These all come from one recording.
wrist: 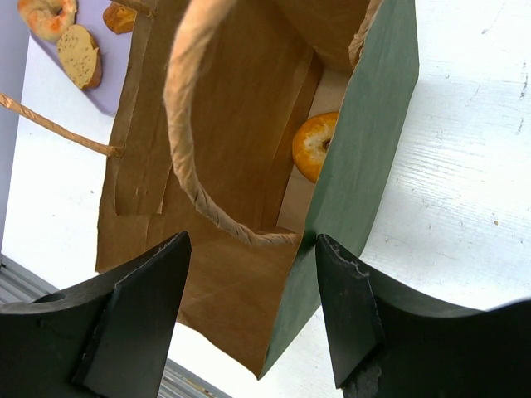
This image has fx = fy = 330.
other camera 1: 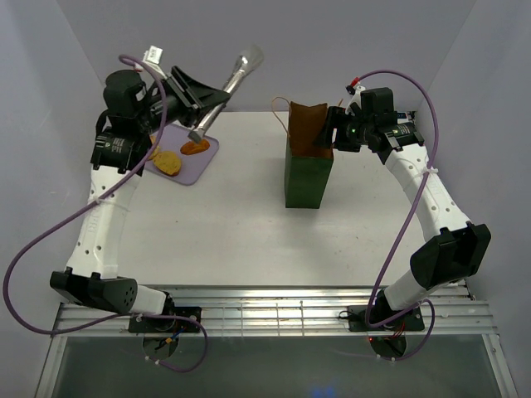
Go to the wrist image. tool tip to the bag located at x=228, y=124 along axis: 11.8 cm
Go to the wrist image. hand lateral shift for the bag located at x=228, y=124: left by 2.2 cm
